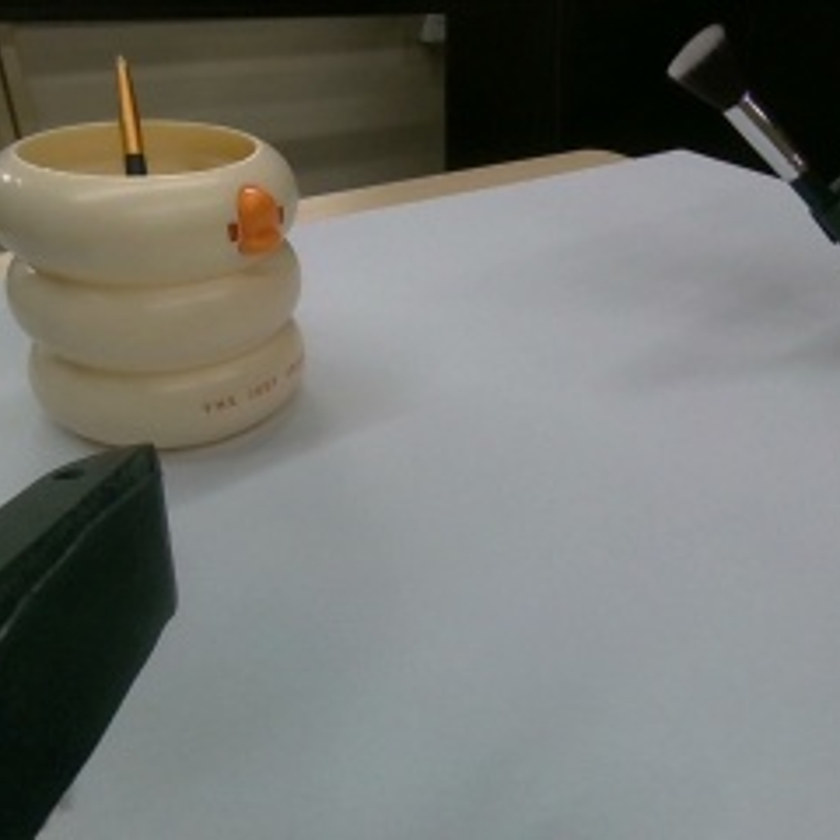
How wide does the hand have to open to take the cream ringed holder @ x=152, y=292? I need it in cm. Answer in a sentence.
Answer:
Side to side, the width of the cream ringed holder @ x=152, y=292 is about 9.8cm.
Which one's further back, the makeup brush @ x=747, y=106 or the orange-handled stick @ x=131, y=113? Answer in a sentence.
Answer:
Given the makeup brush @ x=747, y=106 and the orange-handled stick @ x=131, y=113, the farther one from the lens is the makeup brush.
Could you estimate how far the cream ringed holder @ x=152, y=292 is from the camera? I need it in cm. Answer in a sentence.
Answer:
The camera sees the cream ringed holder @ x=152, y=292 at a depth of 24.6cm.
